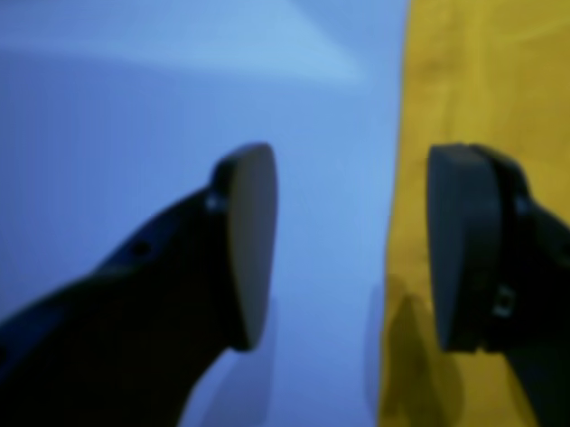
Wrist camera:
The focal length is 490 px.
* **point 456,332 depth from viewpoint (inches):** 4
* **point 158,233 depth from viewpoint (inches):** 4
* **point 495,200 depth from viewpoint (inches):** 3
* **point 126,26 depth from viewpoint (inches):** 13
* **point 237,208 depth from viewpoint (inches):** 4
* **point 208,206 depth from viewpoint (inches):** 4
